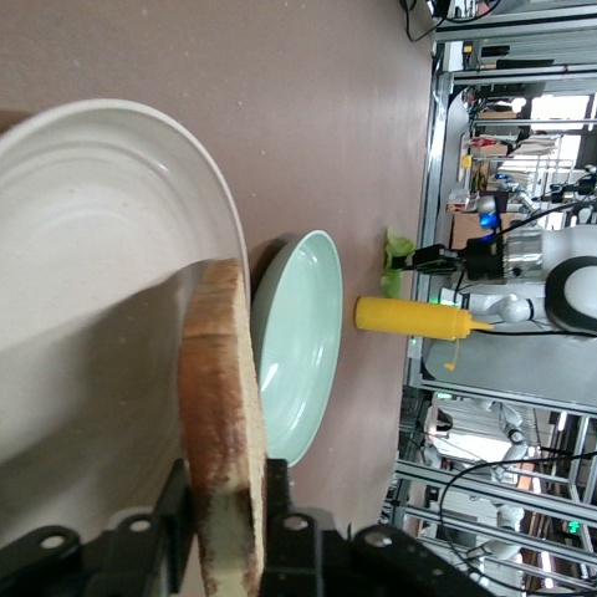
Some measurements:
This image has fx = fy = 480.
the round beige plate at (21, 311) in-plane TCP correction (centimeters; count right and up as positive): -7, 6
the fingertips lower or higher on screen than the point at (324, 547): higher
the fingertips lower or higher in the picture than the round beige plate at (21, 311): lower
